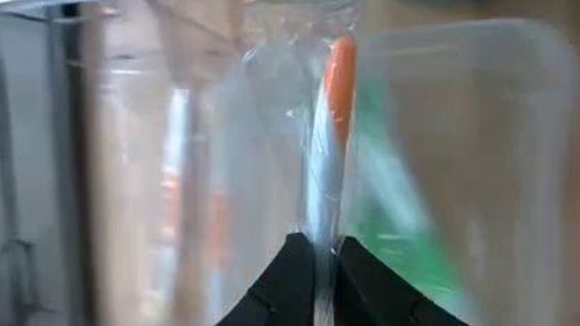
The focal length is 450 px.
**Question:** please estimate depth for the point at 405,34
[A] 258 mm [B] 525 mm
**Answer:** [A] 258 mm

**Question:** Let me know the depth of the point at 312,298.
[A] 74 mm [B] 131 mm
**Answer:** [A] 74 mm

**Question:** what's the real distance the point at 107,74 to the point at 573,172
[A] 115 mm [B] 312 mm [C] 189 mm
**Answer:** [B] 312 mm

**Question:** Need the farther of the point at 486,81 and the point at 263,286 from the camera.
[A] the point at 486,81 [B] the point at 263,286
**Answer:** [A] the point at 486,81

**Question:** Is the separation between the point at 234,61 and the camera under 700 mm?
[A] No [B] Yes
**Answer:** [B] Yes

